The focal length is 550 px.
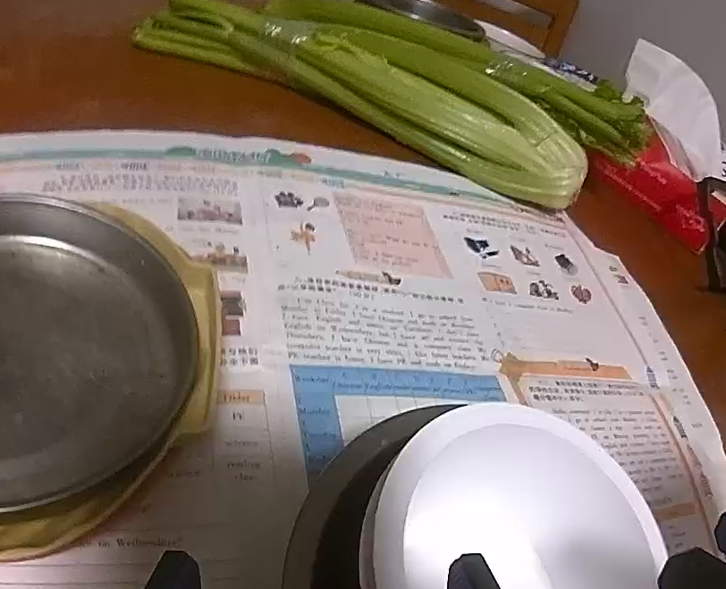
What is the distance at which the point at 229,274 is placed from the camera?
257 millimetres

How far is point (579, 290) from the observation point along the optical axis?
360 mm

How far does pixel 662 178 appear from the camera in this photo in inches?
19.50

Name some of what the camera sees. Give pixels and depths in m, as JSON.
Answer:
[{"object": "red tissue box", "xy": [653, 186], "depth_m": 0.506}, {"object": "white bowl", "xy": [527, 525], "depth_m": 0.175}, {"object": "round wooden table", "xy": [9, 70], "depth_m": 0.368}, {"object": "worn metal plate", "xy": [0, 347], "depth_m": 0.164}, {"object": "yellow dish", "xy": [197, 284], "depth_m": 0.199}, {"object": "big newspaper", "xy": [384, 275], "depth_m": 0.295}]

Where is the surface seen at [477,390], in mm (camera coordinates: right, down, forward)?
(55, 44, 257)

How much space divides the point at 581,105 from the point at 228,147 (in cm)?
30.1

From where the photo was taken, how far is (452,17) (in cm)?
63.9

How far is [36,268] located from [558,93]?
42.9 centimetres

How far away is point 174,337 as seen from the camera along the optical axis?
0.191m

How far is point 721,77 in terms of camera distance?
863 mm

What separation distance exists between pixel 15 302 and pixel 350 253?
172mm

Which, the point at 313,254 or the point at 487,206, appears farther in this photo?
the point at 487,206

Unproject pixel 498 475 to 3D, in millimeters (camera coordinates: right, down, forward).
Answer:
(46, 59, 172)

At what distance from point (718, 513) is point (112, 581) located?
31.8 centimetres

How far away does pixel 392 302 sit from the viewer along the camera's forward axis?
11.09 inches

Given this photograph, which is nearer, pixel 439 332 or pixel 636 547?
pixel 636 547

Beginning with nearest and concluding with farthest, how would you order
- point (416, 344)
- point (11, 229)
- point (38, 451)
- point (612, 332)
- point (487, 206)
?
point (38, 451) → point (11, 229) → point (416, 344) → point (612, 332) → point (487, 206)

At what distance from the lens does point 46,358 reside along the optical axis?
17.0 centimetres
